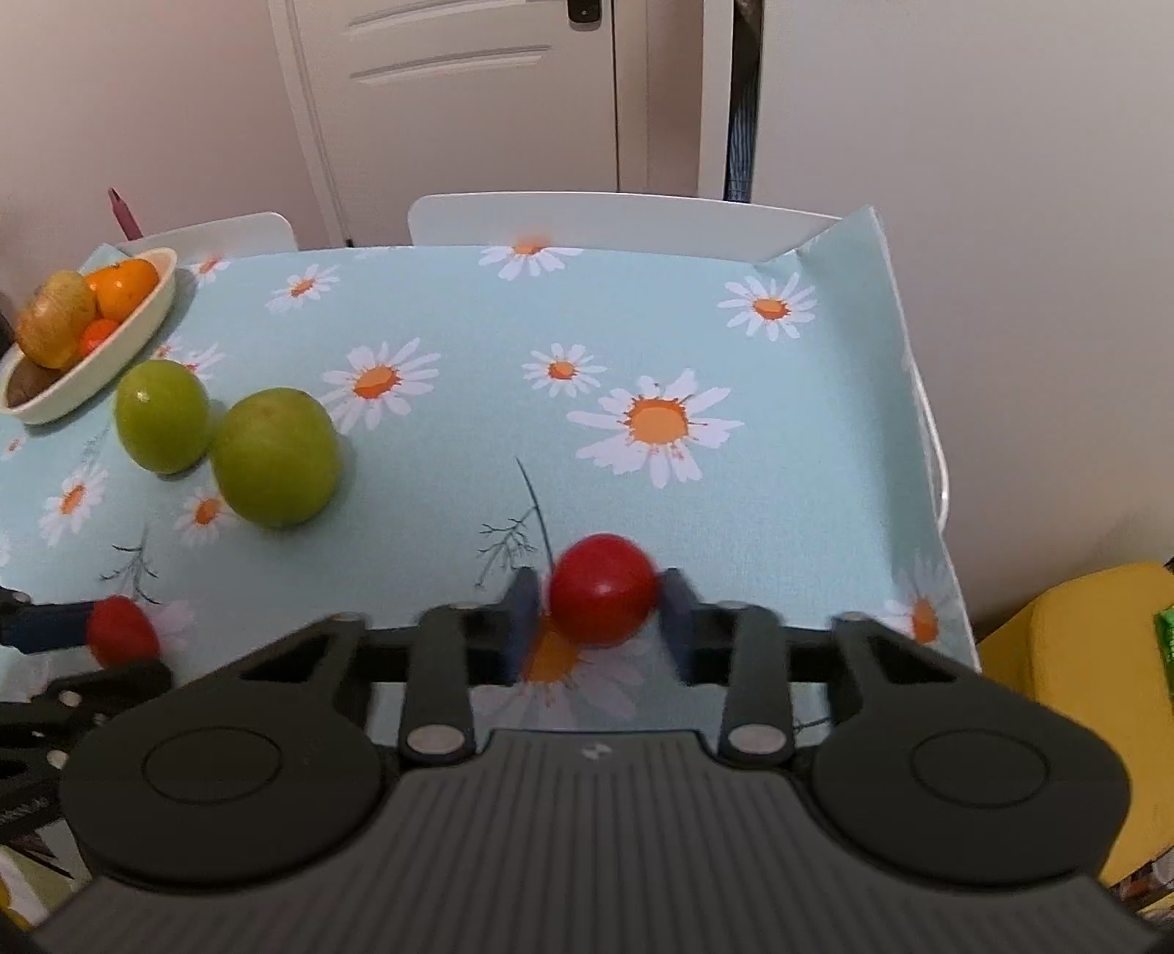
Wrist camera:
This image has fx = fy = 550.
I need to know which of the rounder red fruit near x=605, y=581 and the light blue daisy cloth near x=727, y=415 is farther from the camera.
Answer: It's the light blue daisy cloth.
